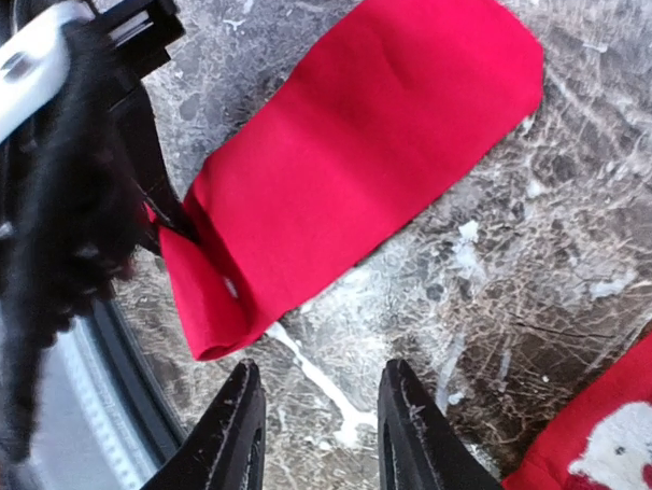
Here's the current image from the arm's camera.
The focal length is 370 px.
Question: What's the z-distance of the spot at (74,447) from the camera? Report lengths in mm.
Answer: 269 mm

Question: please estimate depth for the spot at (610,217)
Report lengths in mm.
Answer: 87 mm

Question: I want the one farther from the camera, the spot at (617,358) or the spot at (160,100).
Answer: The spot at (160,100)

Question: What's the depth of the spot at (132,466) in this frame? Report lengths in mm.
Answer: 207 mm

Question: Can you estimate how far the spot at (202,212) is from the spot at (617,358)? Report lengths in mm.
Answer: 169 mm

Question: Distance, the spot at (160,100) to the spot at (74,447)? Report lengths in mm.
Answer: 332 mm

Question: What's the z-distance of the spot at (324,284) from the camera? Report lengths in mm.
Answer: 132 mm

Question: depth from camera for the spot at (202,212)
Report lengths in mm.
Answer: 159 mm

